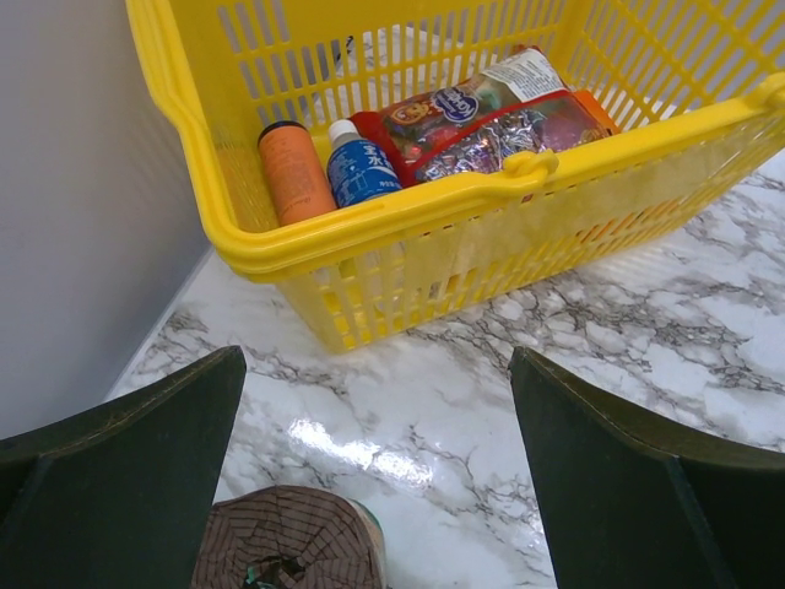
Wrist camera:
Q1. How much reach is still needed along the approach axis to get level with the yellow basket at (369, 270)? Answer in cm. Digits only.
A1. 11

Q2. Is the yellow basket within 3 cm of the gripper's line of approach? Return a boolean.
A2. false

